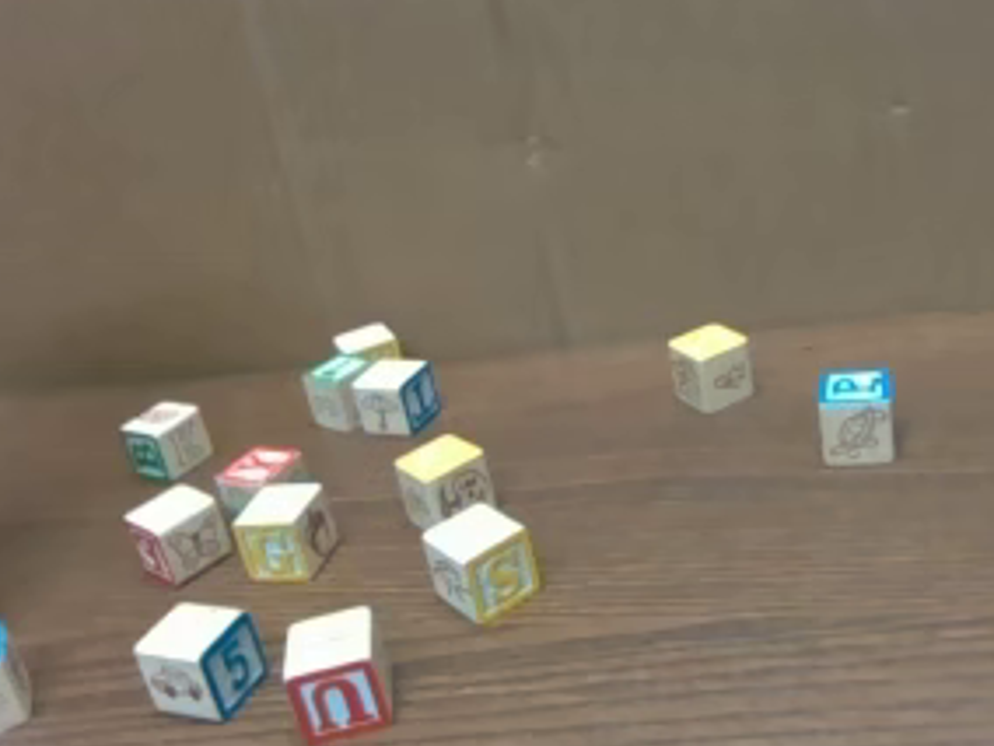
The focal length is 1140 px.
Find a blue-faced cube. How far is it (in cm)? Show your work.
Position in the image: (855, 390)
Opposite edges: (857, 369), (857, 464)
Size in the image = 464 - 369 = 95 px
Physical size: about 4.0 cm
Depth = focal length * physical size / size in the image = 1140 * 4.0 / 95 = 48.0 cm
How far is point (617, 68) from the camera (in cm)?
58.6
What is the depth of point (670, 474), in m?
0.507
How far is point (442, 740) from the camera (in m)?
0.376
